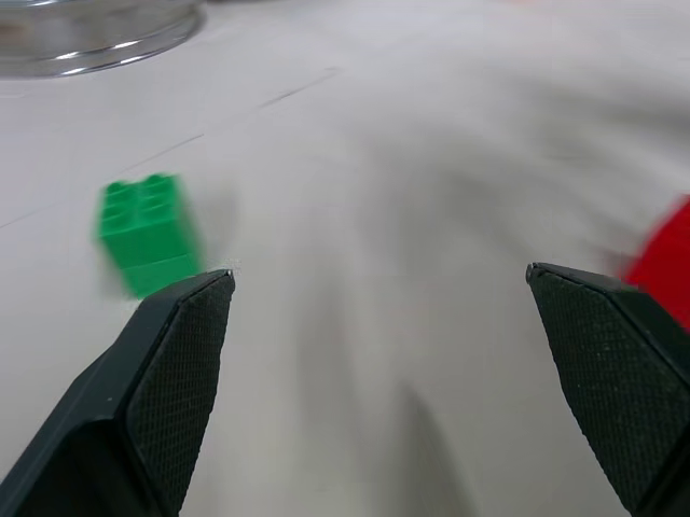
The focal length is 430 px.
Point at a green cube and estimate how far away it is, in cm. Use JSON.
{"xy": [149, 232], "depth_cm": 15.7}
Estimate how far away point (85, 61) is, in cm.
35.0
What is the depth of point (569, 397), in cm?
8.5
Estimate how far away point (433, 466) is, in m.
0.13
